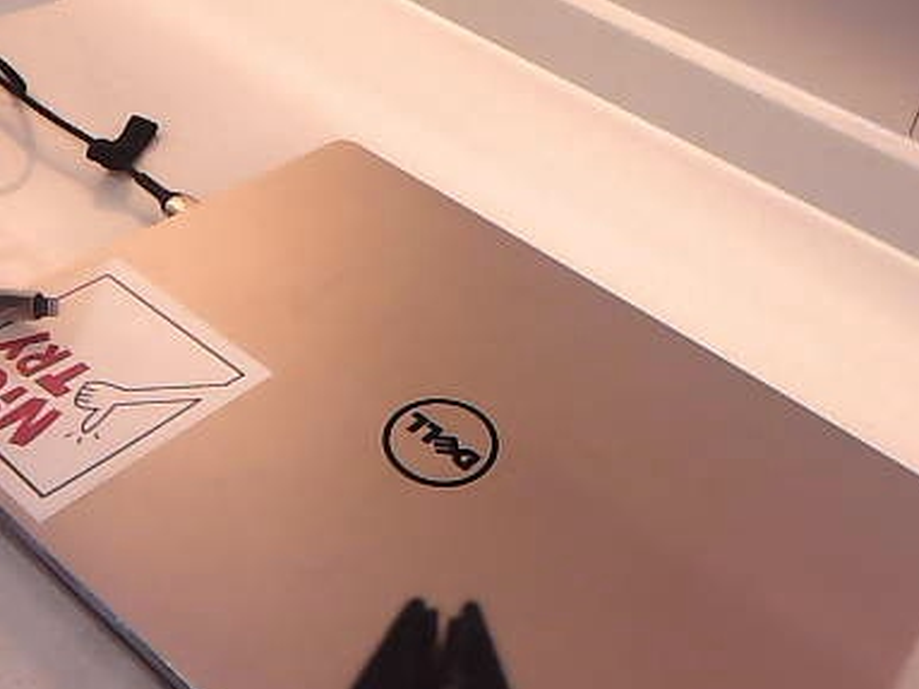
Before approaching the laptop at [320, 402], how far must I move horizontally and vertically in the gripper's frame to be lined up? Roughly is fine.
left by 8 cm, down by 17 cm

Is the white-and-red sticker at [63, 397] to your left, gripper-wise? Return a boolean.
true

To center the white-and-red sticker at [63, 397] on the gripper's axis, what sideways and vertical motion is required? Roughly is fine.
left by 16 cm, down by 16 cm

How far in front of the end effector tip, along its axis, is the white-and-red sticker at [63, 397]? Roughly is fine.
about 22 cm

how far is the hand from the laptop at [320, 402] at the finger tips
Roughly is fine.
about 30 cm

